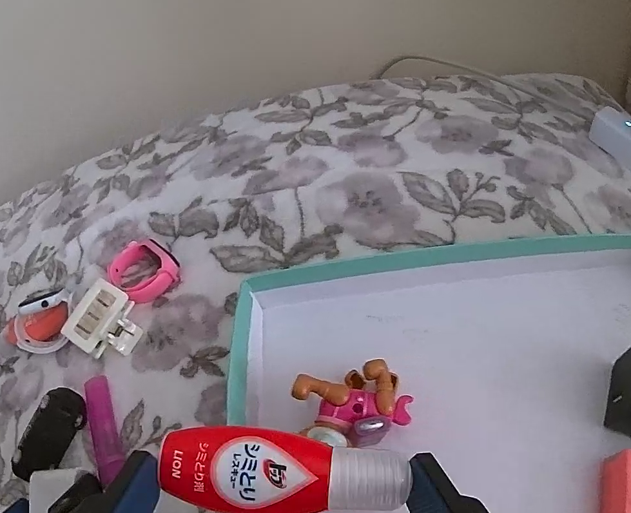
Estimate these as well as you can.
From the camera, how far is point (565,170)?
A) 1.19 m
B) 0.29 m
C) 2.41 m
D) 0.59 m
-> B)
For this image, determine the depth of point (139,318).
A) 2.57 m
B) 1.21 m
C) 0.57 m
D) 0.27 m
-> D)
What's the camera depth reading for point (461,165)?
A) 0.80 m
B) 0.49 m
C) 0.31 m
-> C)
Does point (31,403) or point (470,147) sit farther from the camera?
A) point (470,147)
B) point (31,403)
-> A)
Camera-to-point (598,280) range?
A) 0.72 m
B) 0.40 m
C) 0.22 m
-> C)
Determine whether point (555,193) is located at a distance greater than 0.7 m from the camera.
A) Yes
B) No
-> B)
